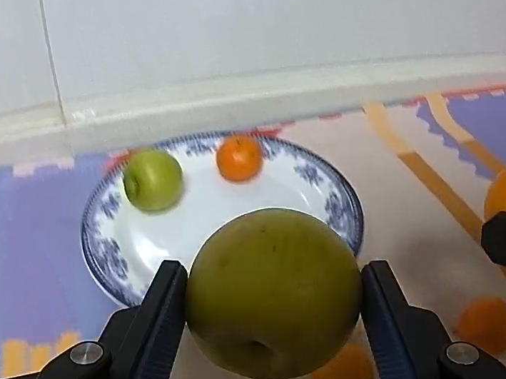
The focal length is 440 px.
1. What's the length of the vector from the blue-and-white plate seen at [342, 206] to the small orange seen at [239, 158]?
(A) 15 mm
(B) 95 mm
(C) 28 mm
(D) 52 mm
(B) 95 mm
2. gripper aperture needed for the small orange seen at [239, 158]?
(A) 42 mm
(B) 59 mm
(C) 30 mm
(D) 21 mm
(A) 42 mm
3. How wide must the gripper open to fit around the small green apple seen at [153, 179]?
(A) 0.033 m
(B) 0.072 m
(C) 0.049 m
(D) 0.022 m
(C) 0.049 m
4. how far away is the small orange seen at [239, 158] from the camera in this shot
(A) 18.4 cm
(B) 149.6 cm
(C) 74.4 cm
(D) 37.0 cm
(D) 37.0 cm
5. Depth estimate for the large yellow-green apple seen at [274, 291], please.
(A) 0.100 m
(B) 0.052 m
(A) 0.100 m
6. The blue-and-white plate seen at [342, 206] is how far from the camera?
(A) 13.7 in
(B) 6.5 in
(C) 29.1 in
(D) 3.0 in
(A) 13.7 in
